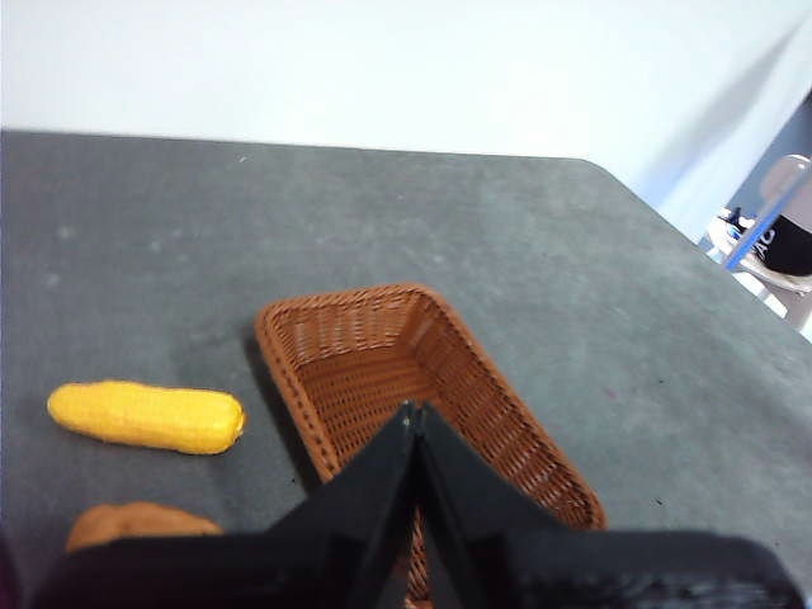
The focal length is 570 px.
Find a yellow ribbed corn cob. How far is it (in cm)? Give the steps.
Position in the image: (196, 421)
Edges: (142, 445), (148, 386)
Size in the image = sqrt((148 - 142)^2 + (445 - 386)^2) = 59 px
Real size: about 4.3 cm
Depth = focal length * real size / size in the image = 570 * 4.3 / 59 = 41.5 cm
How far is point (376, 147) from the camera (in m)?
0.942
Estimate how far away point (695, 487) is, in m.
0.590
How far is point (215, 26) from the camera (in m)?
0.697
